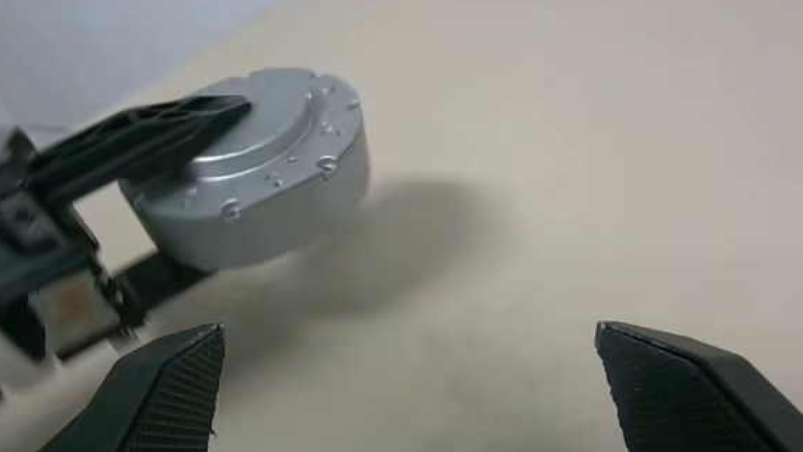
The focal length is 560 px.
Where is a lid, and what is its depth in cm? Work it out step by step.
Location: (257, 125)
Edges: (149, 235), (359, 96)
Apparent size = sqrt((359 - 149)**2 + (235 - 96)**2) = 252 px
True size ~ 8.5 cm
Depth = focal length * true size / apparent size = 560 * 8.5 / 252 = 18.9 cm
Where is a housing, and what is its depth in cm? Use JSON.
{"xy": [263, 162], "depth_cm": 17.3}
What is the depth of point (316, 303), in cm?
23.4
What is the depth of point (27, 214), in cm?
15.5
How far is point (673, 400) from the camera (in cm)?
7.8
